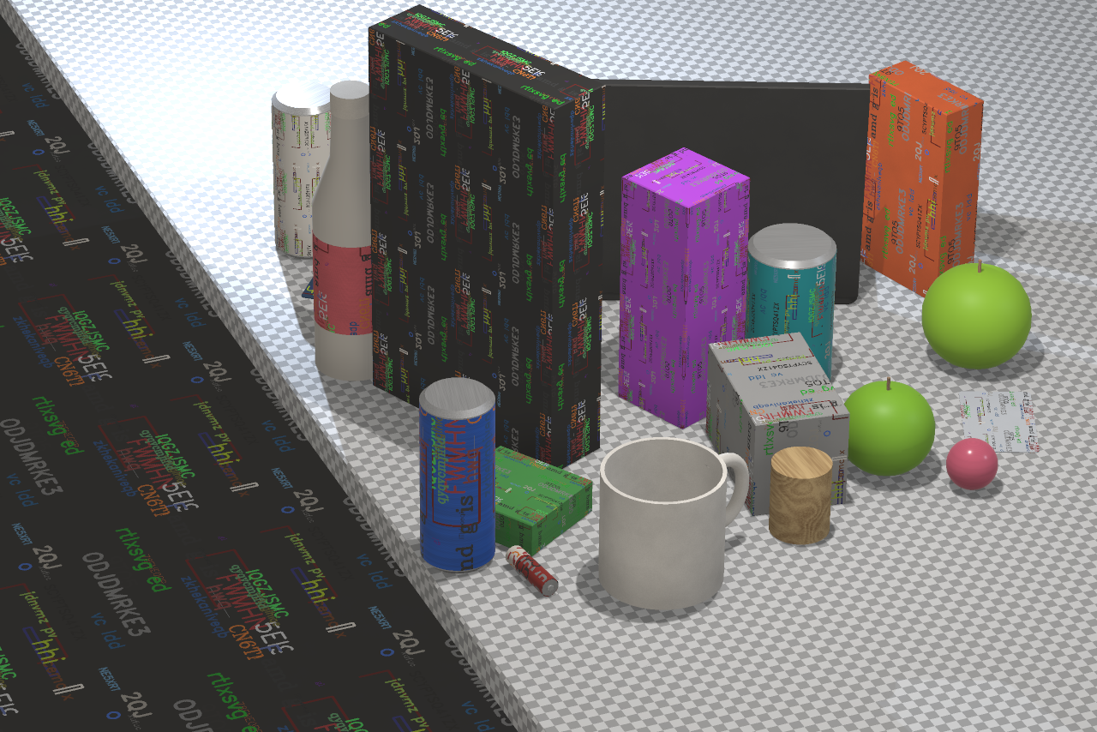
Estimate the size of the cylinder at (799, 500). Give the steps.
True size: about 6.9 cm
Endpoints: (798, 543), (802, 446)
Apparent size = sqrt((802 - 798)^2 + (543 - 446)^2) = 97 px
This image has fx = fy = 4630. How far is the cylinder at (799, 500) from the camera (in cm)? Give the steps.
Distance = focal length * true size / apparent size = 4630 * 6.9 / 97 = 329.4 cm
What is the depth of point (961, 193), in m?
3.555
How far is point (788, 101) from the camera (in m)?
3.465
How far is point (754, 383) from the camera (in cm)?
333.7
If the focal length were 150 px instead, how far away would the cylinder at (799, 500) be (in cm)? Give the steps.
Distance = focal length * true size / apparent size = 150 * 6.9 / 97 = 10.7 cm
